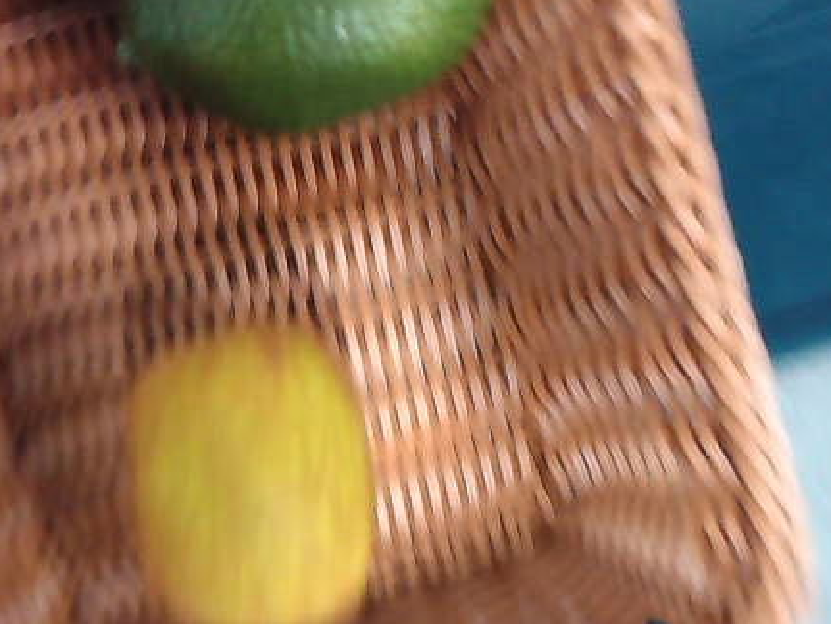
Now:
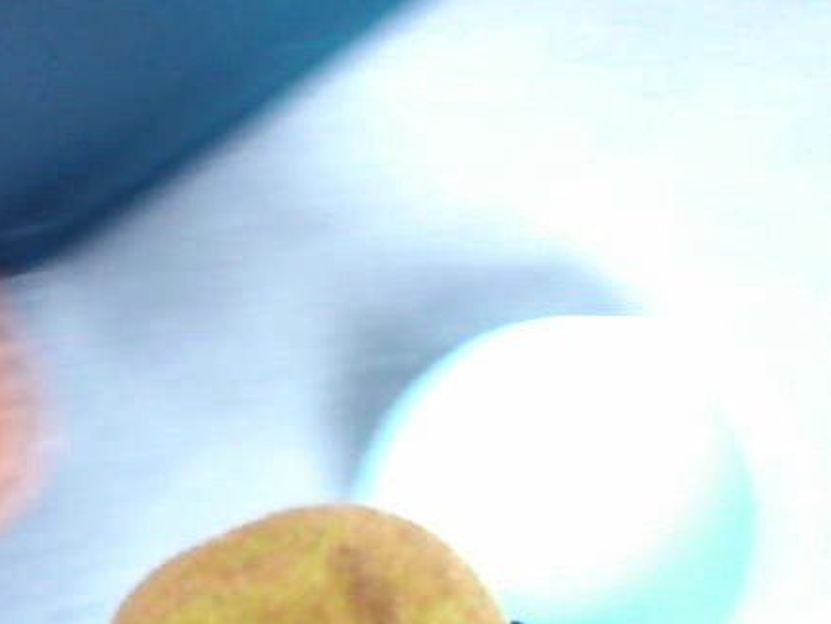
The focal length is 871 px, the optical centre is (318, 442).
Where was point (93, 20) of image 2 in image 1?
out of view
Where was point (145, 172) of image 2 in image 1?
out of view
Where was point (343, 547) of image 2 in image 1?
moved
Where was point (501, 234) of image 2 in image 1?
out of view
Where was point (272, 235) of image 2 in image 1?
out of view
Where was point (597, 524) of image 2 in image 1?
out of view
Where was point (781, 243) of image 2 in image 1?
out of view
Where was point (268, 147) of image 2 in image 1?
out of view
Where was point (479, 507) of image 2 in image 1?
out of view
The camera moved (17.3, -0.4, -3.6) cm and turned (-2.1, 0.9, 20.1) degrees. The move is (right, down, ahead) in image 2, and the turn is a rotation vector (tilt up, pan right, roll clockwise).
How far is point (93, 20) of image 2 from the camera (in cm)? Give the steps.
Match in image 1: out of view, so can't triangulate
Estimated depth ≈ 27.7 cm
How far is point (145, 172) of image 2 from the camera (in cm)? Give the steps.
Match in image 1: out of view, so can't triangulate
Estimated depth ≈ 28.1 cm
